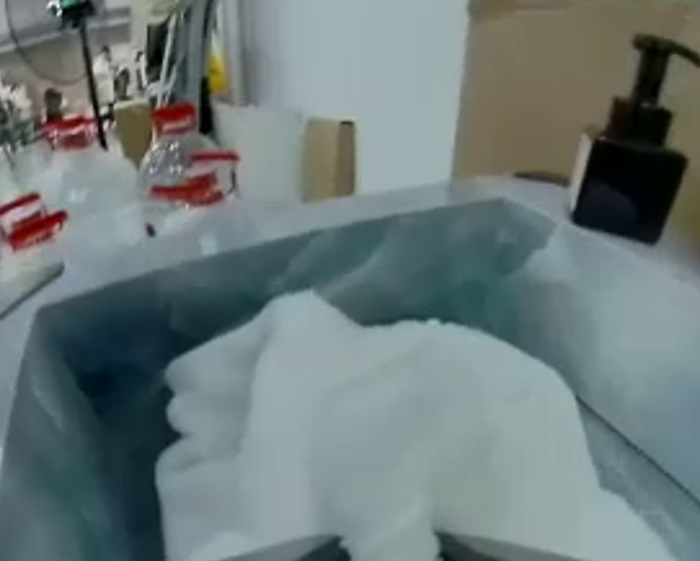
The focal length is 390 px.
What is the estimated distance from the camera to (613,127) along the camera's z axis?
0.763 feet

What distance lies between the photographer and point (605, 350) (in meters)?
0.24

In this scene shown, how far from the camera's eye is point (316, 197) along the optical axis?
3.216 feet

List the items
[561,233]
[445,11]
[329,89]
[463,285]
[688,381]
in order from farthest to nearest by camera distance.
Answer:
[329,89]
[445,11]
[463,285]
[561,233]
[688,381]

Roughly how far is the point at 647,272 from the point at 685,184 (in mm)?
140

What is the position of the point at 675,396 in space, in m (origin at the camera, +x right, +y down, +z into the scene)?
(0.210, 0.069, 0.194)

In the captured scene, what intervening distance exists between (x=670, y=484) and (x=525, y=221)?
0.739ft

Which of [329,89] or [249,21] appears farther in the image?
[249,21]

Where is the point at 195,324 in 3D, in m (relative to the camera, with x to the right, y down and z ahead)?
(-0.093, 0.025, 0.227)

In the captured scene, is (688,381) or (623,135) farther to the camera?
(623,135)

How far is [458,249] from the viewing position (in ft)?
1.01

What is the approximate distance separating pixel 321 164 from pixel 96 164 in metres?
0.53

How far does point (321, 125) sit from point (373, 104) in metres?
0.20

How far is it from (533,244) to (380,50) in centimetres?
56.7

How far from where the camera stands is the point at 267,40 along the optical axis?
123.0cm

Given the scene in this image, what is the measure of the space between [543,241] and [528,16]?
11.71 inches

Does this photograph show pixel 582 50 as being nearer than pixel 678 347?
No

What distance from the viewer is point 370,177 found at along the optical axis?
31.85 inches

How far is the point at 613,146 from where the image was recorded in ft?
0.72

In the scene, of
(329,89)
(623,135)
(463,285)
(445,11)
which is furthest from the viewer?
(329,89)

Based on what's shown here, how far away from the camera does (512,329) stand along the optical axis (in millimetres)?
322

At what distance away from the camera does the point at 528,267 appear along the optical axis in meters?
0.30

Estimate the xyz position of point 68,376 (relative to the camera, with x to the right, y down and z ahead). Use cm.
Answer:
(-16.2, 4.9, 19.5)
